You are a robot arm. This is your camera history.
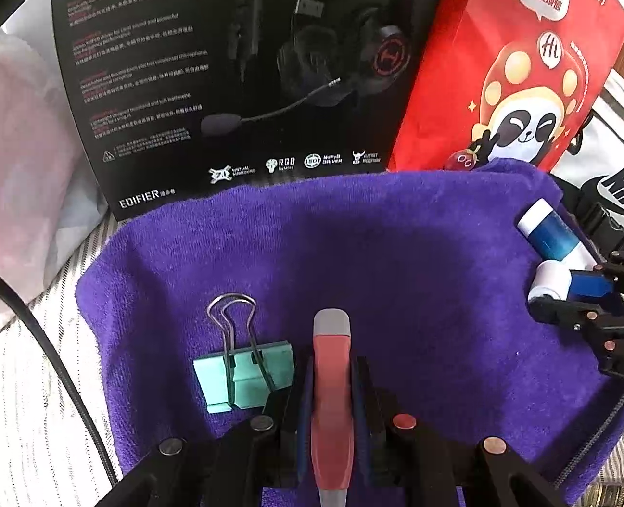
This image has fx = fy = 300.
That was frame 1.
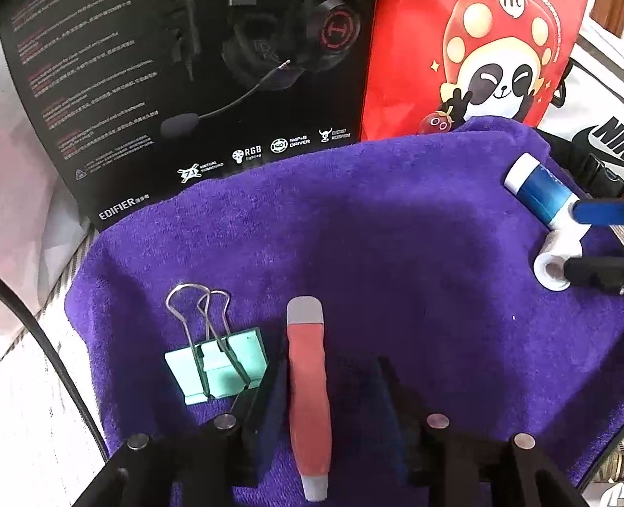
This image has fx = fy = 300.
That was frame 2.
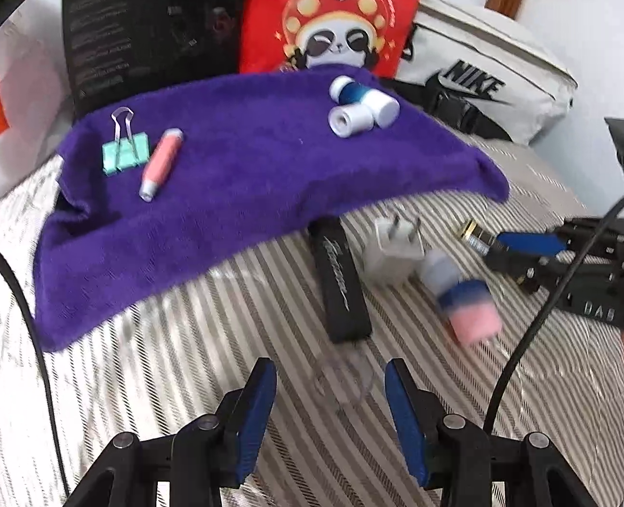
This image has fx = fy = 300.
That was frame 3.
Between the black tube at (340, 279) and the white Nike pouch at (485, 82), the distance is 16in.
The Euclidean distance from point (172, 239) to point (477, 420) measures 8in.
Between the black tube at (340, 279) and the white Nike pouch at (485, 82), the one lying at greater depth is the white Nike pouch.
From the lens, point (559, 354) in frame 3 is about 7in away.
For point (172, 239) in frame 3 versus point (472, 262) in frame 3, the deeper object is point (472, 262) in frame 3.
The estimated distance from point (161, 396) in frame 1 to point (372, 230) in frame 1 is 6in.
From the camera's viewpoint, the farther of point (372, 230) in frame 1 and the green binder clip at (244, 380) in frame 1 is point (372, 230) in frame 1.
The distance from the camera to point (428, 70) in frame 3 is 14in.
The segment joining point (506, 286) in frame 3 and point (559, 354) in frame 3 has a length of 3in.
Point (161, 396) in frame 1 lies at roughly 4in from the camera.
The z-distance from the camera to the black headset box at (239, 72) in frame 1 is 5in.
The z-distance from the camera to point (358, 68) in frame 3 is 13in.
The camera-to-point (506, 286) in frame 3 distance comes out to 8in.
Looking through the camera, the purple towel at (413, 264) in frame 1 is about 7in away.
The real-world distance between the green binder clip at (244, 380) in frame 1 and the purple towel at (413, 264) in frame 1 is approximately 4in.
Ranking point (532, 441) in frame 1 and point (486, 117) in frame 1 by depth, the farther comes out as point (486, 117) in frame 1.
